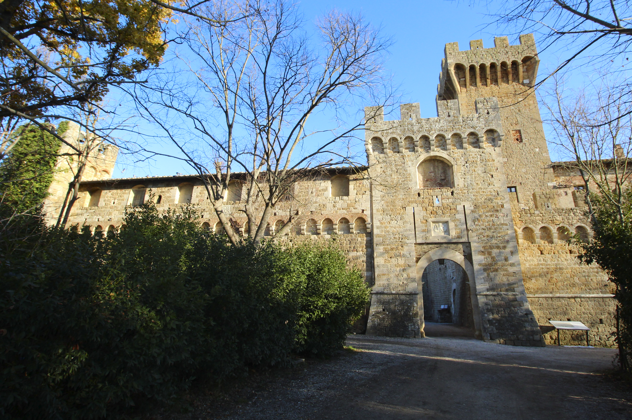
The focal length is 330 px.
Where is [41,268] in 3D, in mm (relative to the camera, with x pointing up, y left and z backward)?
(-540, 2554, -3109)

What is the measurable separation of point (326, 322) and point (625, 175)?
51.4 feet

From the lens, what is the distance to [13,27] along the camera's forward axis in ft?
16.6

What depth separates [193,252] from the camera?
523cm

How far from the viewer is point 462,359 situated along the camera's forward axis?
778cm

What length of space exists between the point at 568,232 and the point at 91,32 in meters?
16.5

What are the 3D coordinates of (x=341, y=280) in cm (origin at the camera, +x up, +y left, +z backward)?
(-172, -61, -813)

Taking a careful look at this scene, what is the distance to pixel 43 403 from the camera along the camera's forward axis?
9.77ft

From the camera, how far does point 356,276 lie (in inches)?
372

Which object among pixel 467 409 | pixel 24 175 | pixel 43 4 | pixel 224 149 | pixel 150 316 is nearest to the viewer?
pixel 150 316

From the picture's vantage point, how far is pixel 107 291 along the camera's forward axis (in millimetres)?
3486

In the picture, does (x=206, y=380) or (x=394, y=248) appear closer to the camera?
(x=206, y=380)

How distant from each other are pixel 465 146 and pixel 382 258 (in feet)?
19.5

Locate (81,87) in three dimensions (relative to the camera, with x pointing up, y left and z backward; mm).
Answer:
(1874, 3589, -5117)

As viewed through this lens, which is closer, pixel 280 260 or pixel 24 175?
pixel 280 260

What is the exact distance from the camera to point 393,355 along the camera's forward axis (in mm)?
8047

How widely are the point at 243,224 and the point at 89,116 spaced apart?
26.8ft

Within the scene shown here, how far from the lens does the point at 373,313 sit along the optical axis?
12219 mm

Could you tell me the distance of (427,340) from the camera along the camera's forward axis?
11188 mm

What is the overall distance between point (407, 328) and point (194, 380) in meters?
8.68

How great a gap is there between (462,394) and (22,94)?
8.35 meters

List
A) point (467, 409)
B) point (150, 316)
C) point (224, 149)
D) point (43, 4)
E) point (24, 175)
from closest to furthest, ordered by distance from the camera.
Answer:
point (150, 316) < point (467, 409) < point (43, 4) < point (224, 149) < point (24, 175)

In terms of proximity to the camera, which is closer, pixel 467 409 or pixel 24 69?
pixel 467 409
